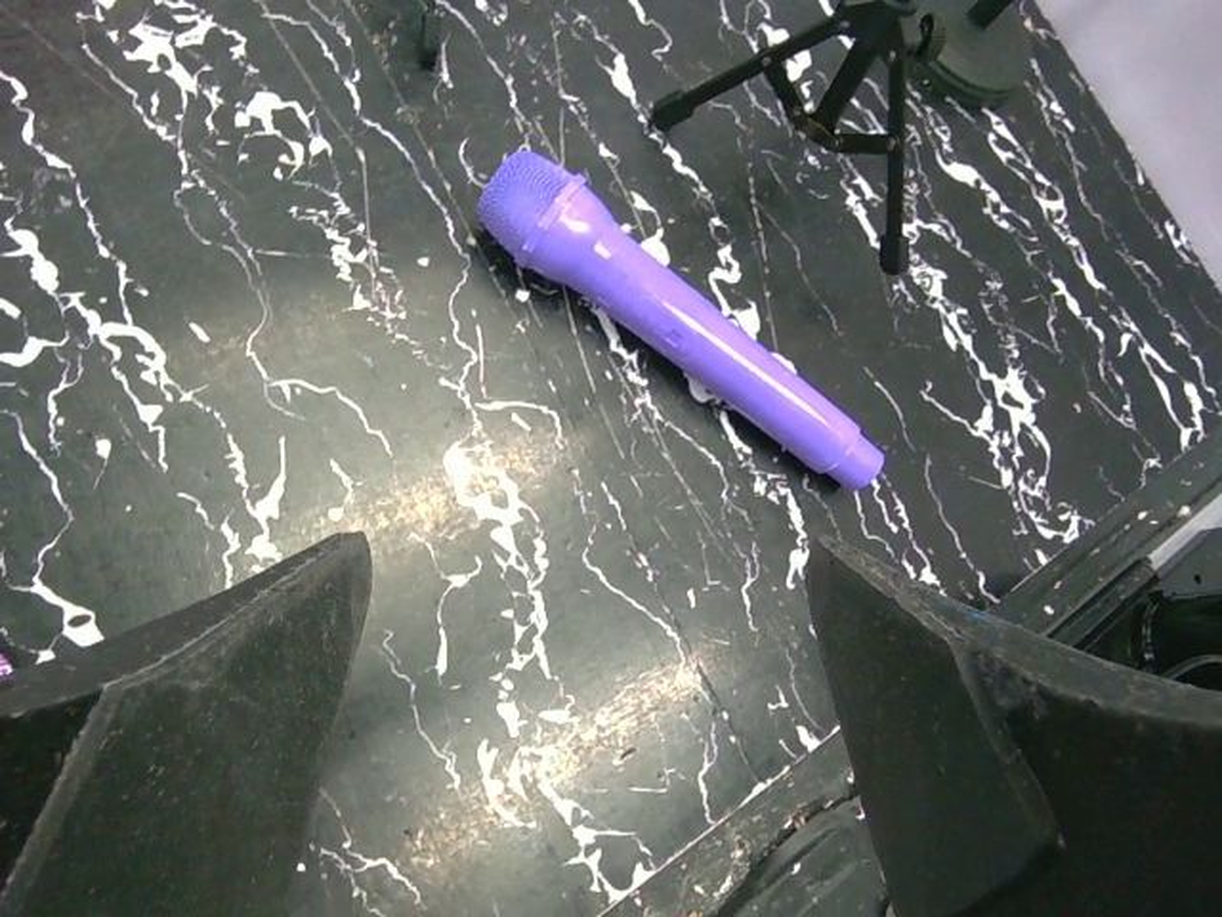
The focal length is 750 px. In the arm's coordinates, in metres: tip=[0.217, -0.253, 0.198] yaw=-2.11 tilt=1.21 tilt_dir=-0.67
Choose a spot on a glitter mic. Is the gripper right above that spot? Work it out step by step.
Glitter mic: at (541, 211)
Where the gripper would land: (444, 635)
Error right in the picture ≈ 0.023 m
Error up in the picture ≈ 0.178 m
Picture right, in the arm's axes = (cos(yaw), sin(yaw)) = (cos(-2.11), sin(-2.11)) = (-0.513, -0.858)
Picture up, in the arm's axes = (-sin(yaw), cos(yaw)) = (0.858, -0.513)
Move = error right * picture right + error up * picture up = 0.023 * (-0.513, -0.858) + 0.178 * (0.858, -0.513) = (0.141, -0.111) m
Goal = tip + move = (0.217, -0.253) + (0.141, -0.111) = (0.358, -0.364) m
Length of the move = sqrt(0.141^2 + (-0.111)^2) = 0.179 m
Lined up (within 0.02 m)? 0.179 >= 0.02, so no
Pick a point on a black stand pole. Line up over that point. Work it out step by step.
Black stand pole: at (884, 33)
Where the gripper would land: (444, 635)
Error right in the picture ≈ 0.170 m
Error up in the picture ≈ 0.274 m
Picture right, in the arm's axes = (cos(yaw), sin(yaw)) = (cos(-2.11), sin(-2.11)) = (-0.513, -0.858)
Picture up, in the arm's axes = (-sin(yaw), cos(yaw)) = (0.858, -0.513)
Move = error right * picture right + error up * picture up = 0.170 * (-0.513, -0.858) + 0.274 * (0.858, -0.513) = (0.148, -0.286) m
Goal = tip + move = (0.217, -0.253) + (0.148, -0.286) = (0.365, -0.539) m
Length of the move = sqrt(0.148^2 + (-0.286)^2) = 0.322 m
Lined up already (within 0.02 m)? 0.322 >= 0.02, so no
